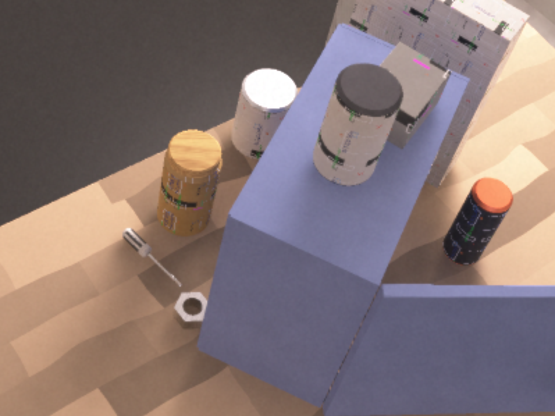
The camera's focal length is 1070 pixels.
The nut seen at (189, 301) lies at roughly 1.30 m from the camera.
Looking through the camera, the spot at pixel (237, 141) is about 1.44 m away.
From the camera's viewpoint, the farther of the spot at pixel (376, 194) and the screwdriver seen at (143, 249) is the screwdriver seen at (143, 249).
Seen from the camera, the can seen at (260, 110) lies at a depth of 1.36 m.
Seen from the camera, the spot at pixel (280, 192) lies at a depth of 1.07 m.
